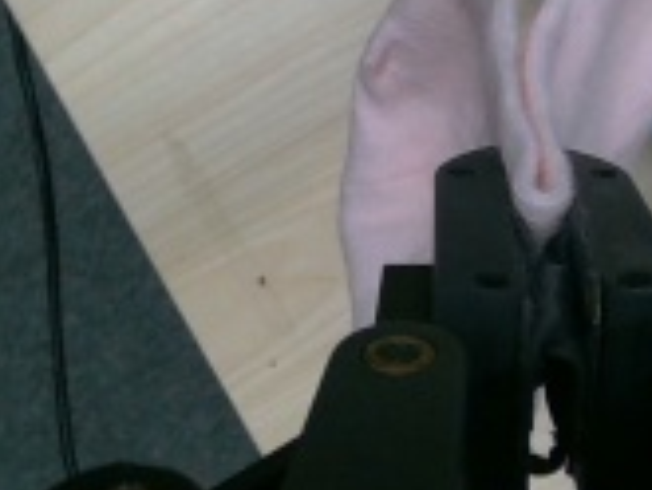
Query: From where the camera sits, does pixel <88, 73> lie nearer than pixel <377, 227>?
Result: Nope.
Query: How far does the camera sit from pixel <389, 124>?
Result: About 14.6 centimetres.
Query: How far apart are pixel <88, 73> and pixel <377, 227> in real space, point to point?
Result: About 22.9 centimetres.
Query: Depth reading at pixel <49, 472>?
Result: About 108.2 centimetres.
Query: From the camera, how far is pixel <326, 310>?
Result: About 33.2 centimetres.
Query: Could you check which is nearer to the camera, pixel <642, 37> or pixel <124, 397>?
Result: Pixel <642, 37>.
